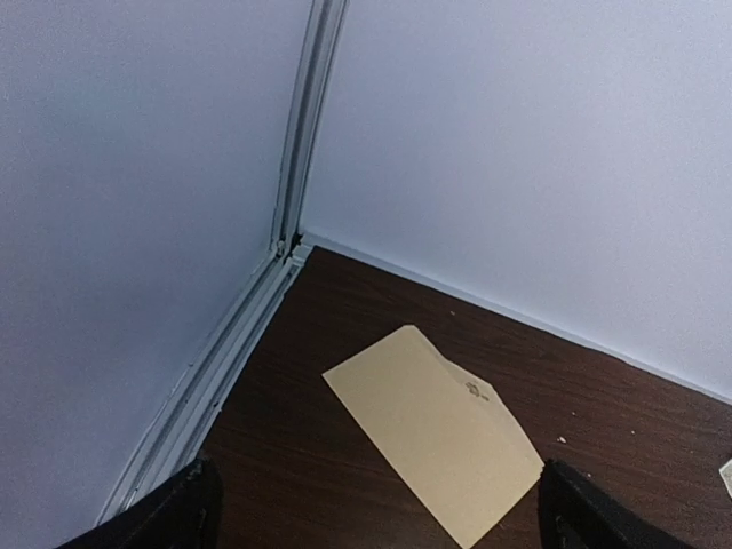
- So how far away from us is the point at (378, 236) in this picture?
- ~52.4 cm
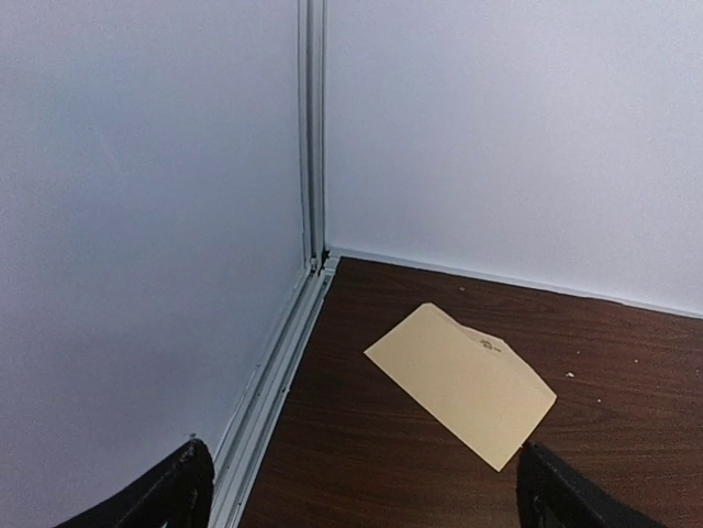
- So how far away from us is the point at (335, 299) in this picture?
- ~53.5 cm
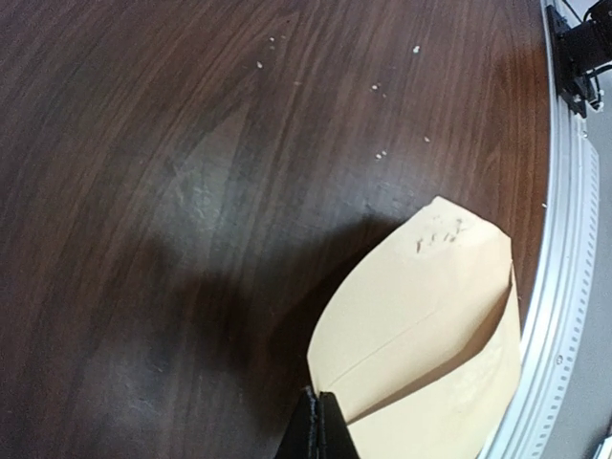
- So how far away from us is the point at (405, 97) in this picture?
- ~20.0 cm
